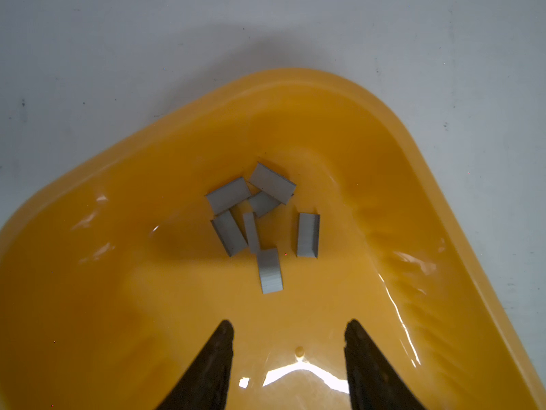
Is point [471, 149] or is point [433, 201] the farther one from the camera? point [471, 149]
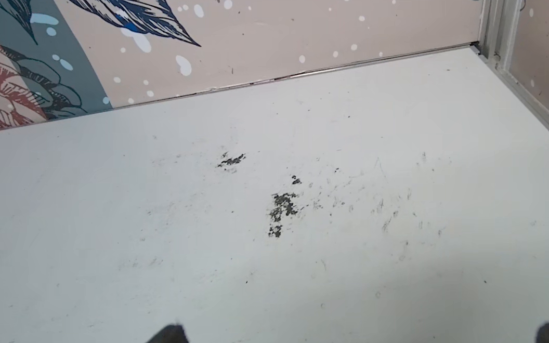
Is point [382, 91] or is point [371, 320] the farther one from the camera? point [382, 91]
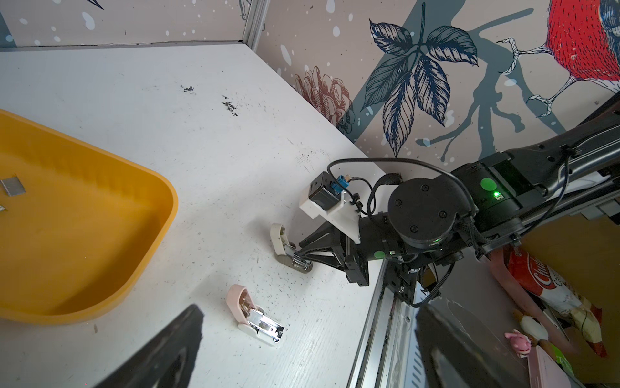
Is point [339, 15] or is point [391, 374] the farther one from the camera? point [339, 15]
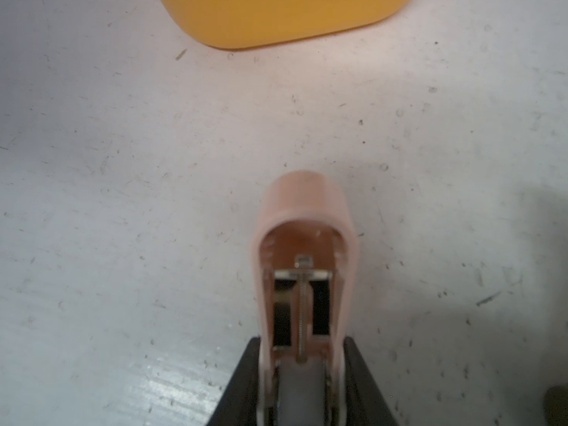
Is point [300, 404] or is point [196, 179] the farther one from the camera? point [196, 179]
